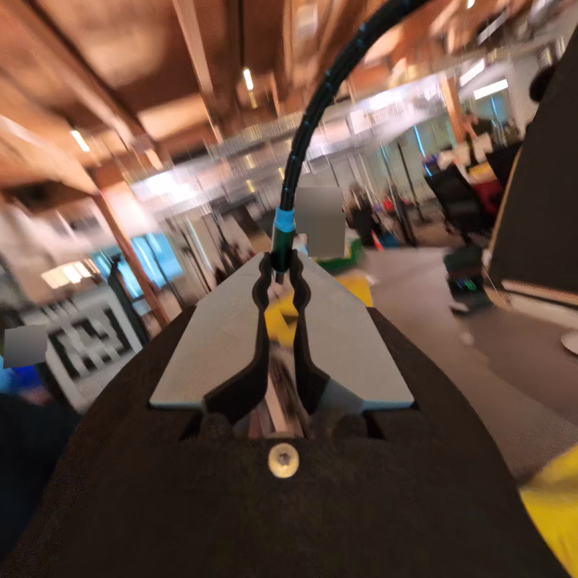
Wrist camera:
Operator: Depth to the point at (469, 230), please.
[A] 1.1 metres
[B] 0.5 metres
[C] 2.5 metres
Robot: [C]
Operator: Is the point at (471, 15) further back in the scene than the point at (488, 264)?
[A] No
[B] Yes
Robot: [B]
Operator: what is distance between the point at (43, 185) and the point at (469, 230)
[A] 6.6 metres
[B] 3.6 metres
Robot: [A]
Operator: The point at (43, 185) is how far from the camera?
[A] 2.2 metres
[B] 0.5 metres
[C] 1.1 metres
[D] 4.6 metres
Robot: [D]
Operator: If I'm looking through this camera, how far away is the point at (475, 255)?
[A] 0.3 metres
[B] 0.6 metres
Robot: [B]
